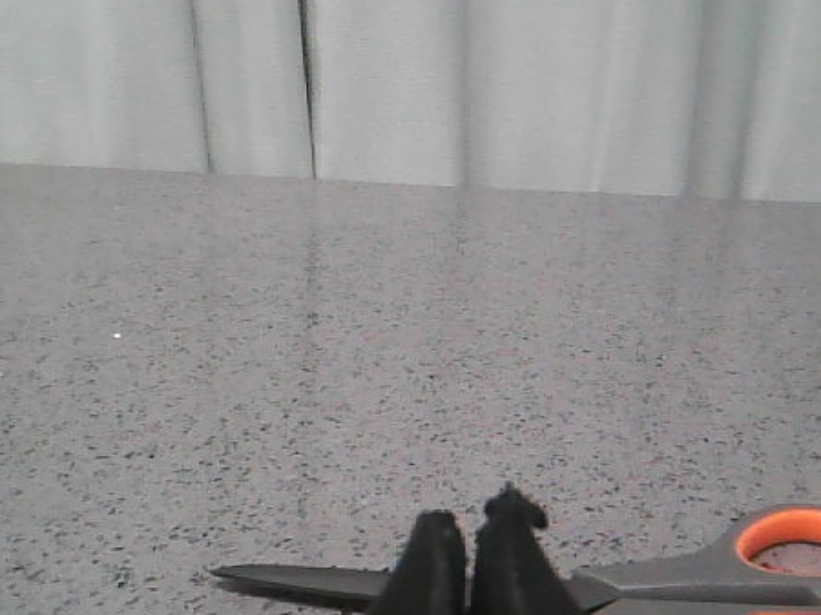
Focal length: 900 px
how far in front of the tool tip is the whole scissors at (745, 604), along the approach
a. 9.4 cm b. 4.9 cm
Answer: a. 9.4 cm
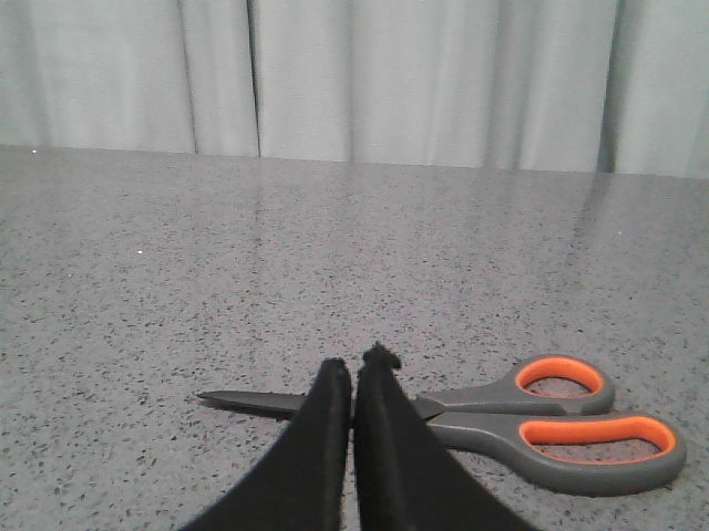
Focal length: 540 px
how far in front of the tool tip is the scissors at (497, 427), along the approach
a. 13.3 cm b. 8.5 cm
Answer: b. 8.5 cm
